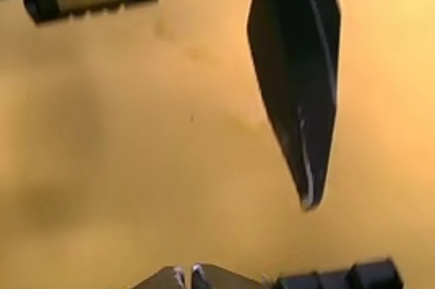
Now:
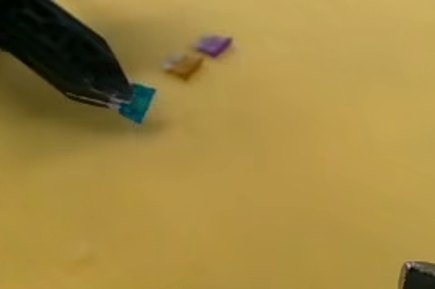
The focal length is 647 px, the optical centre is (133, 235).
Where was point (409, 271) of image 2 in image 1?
on the gripper
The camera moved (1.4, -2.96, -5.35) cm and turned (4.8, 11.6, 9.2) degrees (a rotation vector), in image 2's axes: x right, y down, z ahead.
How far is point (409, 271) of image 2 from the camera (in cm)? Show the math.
In image 1: it moves with the camera, so can't triangulate
Depth by eye ≈ 10.3 cm
